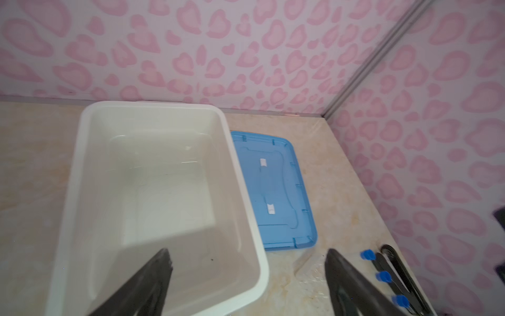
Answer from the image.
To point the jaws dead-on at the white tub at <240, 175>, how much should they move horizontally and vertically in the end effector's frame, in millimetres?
7 to the left / 77 down

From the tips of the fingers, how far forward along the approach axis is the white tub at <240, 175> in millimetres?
202

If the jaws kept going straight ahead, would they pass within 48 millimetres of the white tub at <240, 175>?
no

